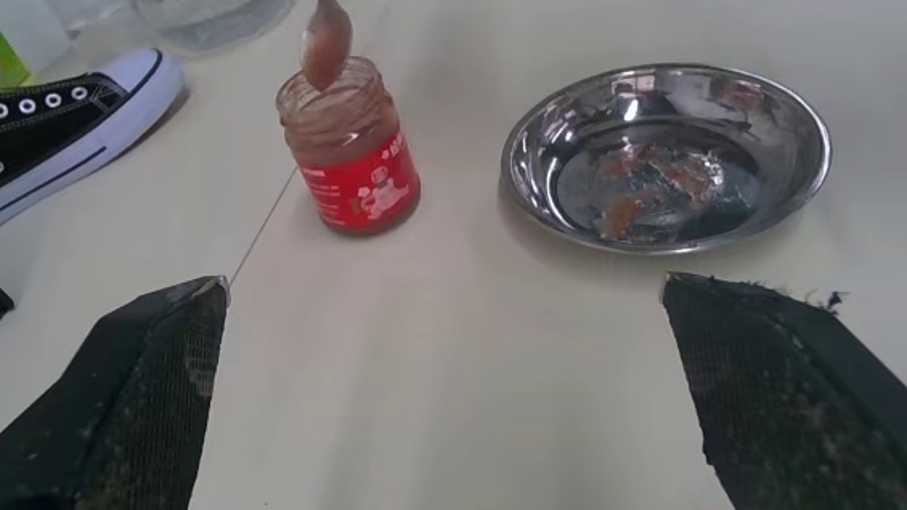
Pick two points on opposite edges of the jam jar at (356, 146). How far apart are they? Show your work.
True span ≈ 5.4 cm
Edges: (300, 165), (402, 131)
Span in pixels = √((402 - 300)² + (165 - 131)²) = 108 px
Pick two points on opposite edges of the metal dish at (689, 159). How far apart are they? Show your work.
True span ≈ 14.3 cm
Edges: (503, 159), (830, 159)
Span in pixels = 830 - 503 = 327 px
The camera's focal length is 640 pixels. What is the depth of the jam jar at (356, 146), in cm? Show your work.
Depth = focal length · true span / span in pixels = 640 · 5.4 / 108 = 32.0 cm
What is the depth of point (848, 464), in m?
0.06
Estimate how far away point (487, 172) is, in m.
0.36
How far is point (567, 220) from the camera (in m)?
0.30
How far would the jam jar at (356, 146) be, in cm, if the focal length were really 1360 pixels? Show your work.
Depth = focal length · true span / span in pixels = 1360 · 5.4 / 108 = 68.0 cm
